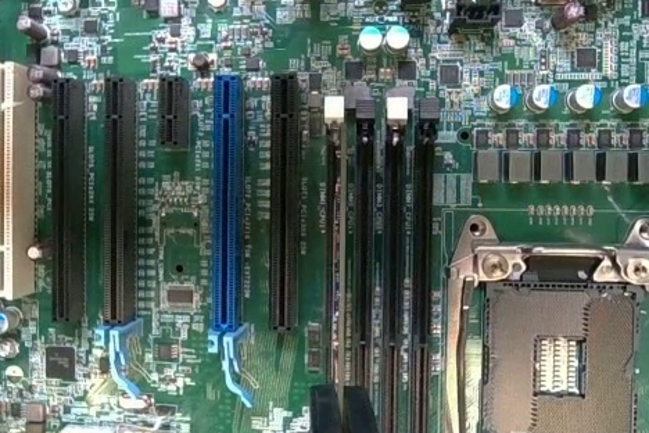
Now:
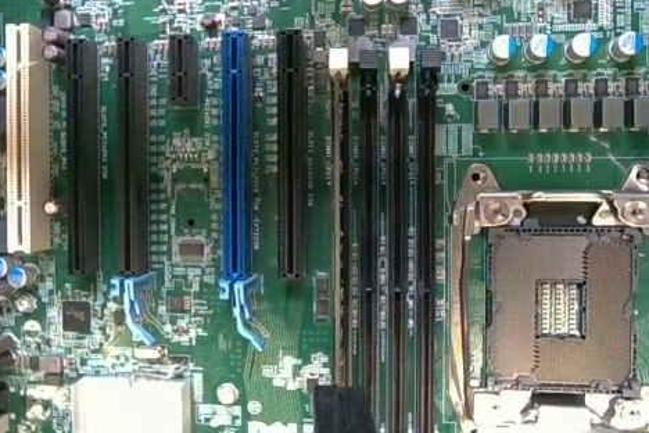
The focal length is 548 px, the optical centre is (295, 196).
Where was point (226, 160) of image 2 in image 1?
[217, 205]
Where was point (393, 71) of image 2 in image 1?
[391, 120]
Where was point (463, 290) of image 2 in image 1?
[460, 345]
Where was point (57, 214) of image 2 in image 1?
[41, 258]
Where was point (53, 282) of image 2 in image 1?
[36, 326]
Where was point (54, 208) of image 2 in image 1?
[38, 253]
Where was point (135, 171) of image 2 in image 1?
[122, 215]
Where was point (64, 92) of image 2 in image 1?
[50, 131]
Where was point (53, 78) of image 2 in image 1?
[39, 116]
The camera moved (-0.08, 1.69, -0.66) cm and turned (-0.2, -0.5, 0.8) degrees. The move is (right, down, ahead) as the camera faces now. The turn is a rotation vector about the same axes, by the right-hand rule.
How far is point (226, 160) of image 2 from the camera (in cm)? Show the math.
Same point in image 1: (217, 205)
Lens distortion: small
With the camera's turn undone = (217, 205) rotated by (0.2, 0.5, -0.8) degrees = (222, 204)
Shift in y = 204 - 160 = 44 px
Pixels from centre = 204 - 196 = 8 px
Depth = (focal length · move down - pixels from centre · move ahead) / shift = (548 · 1.69 - 8 · (-0.66)) / 44 = (926.12 - (-5.28)) / 44 = 931.4 / 44 = 21.2 cm
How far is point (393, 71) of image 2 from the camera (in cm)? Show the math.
Same point in image 1: (391, 120)
Lens distortion: small
With the camera's turn undone = (391, 120) rotated by (0.2, 0.5, -0.8) degrees = (395, 117)
Shift in y = 117 - 71 = 46 px
Pixels from centre = 117 - 196 = -79 px
Depth = (focal length · move down - pixels from centre · move ahead) / shift = (548 · 1.69 - (-79) · (-0.66)) / 46 = (926.12 - 52.14) / 46 = 873.98 / 46 = 19.0 cm
